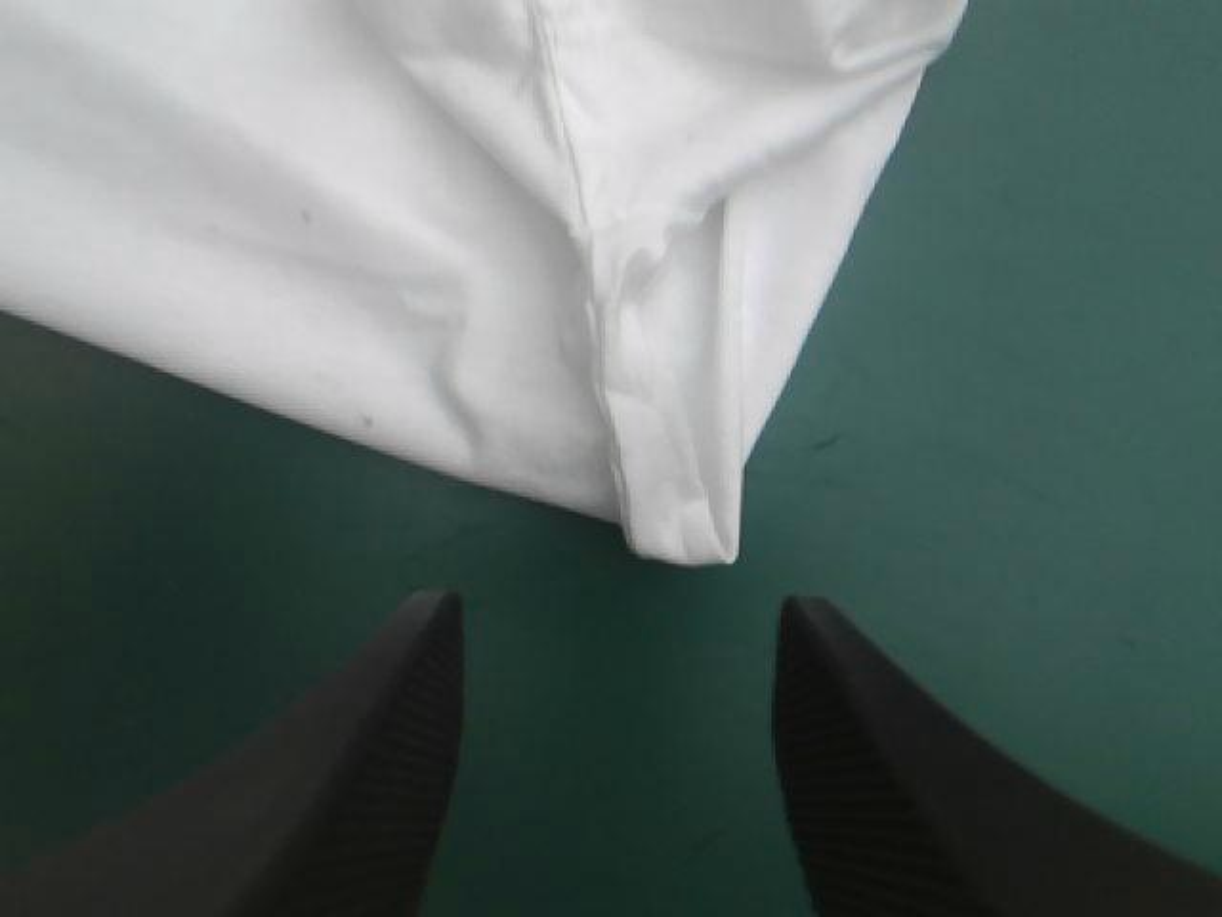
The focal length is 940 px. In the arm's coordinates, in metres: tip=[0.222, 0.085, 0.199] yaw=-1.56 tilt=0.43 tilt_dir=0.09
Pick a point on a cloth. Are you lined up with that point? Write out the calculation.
Cloth: at (516, 243)
Going straight down, the gripper lands at: (626, 573)
Error right in the picture ≈ -0.029 m
Error up in the picture ≈ 0.082 m
Picture right, in the arm's axes = (cos(yaw), sin(yaw)) = (cos(-1.56), sin(-1.56)) = (0.011, -1.000)
Picture up, in the arm's axes = (-sin(yaw), cos(yaw)) = (1.000, 0.011)
Move = error right × picture right + error up × picture up = -0.029 × (0.011, -1.000) + 0.082 × (1.000, 0.011) = (0.082, 0.030) m
Target = tip + move = (0.222, 0.085) + (0.082, 0.030) = (0.304, 0.115) m
Length of the move = √(0.082² + 0.030²) = 0.087 m
Lined up (within 0.02 m)? 0.087 ≥ 0.02, so no
